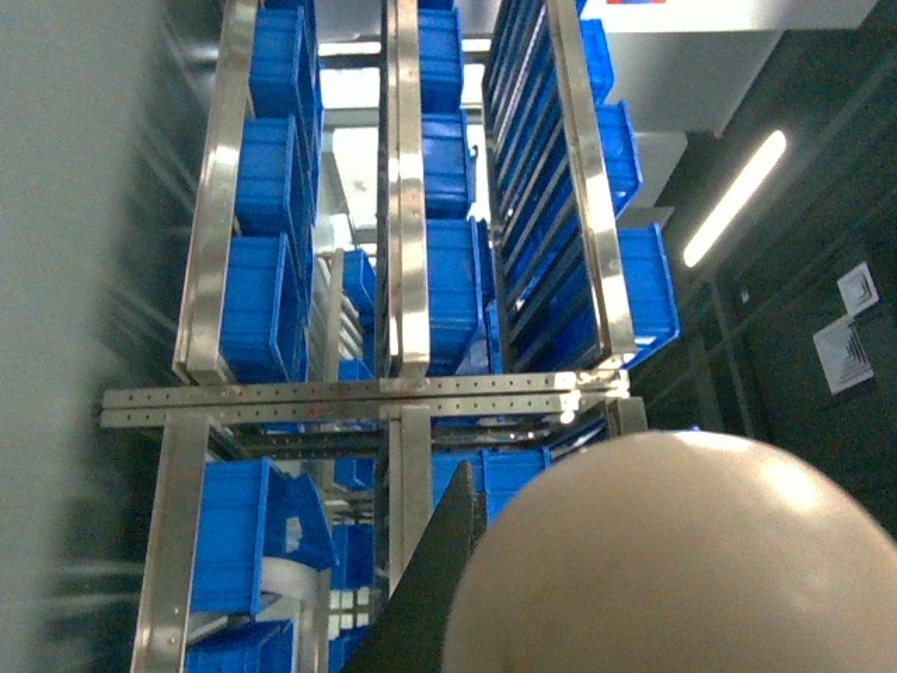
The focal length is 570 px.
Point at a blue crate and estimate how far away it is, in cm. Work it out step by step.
Pixel: (435, 77)
Endpoints: (421, 61), (463, 60)
Size in the image = √((463 − 421)² + (61 − 60)²) = 42 px
Actual size ≈ 14.0 cm
Depth = focal length × actual size ÷ size in the image = 570 × 14.0 ÷ 42 = 190.0 cm
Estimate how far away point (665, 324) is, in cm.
154.2
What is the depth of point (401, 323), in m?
1.48
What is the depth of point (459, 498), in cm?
9.4
